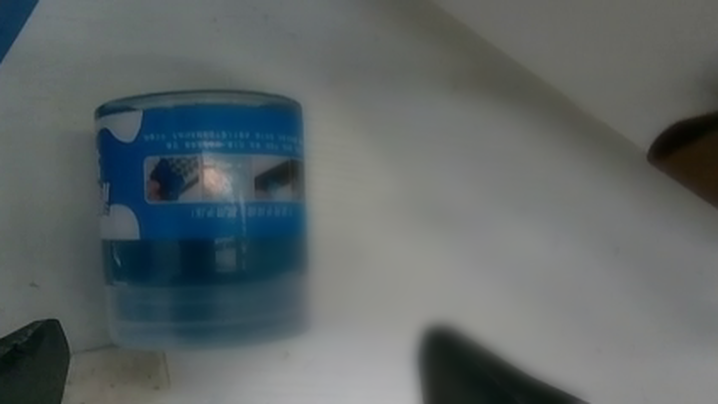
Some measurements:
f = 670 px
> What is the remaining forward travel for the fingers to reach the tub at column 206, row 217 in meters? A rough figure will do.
0.04 m.
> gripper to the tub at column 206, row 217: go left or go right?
Left.
